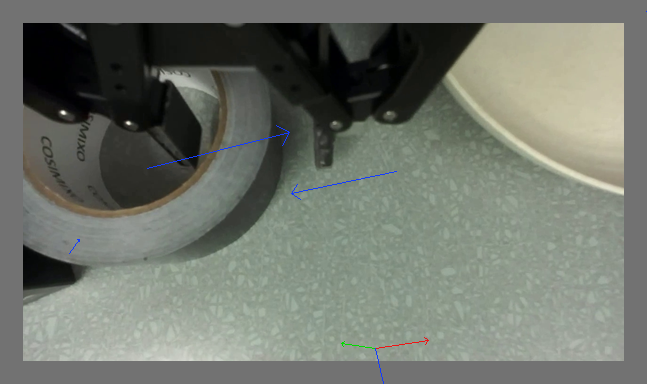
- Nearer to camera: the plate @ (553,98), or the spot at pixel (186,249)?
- the spot at pixel (186,249)
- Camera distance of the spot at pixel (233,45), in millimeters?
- 88 mm
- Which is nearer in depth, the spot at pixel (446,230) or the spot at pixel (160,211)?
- the spot at pixel (160,211)
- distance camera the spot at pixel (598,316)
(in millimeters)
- 176 mm
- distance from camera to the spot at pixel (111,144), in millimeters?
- 180 mm
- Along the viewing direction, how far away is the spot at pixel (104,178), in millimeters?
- 177 mm
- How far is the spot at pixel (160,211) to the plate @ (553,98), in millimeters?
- 208 mm
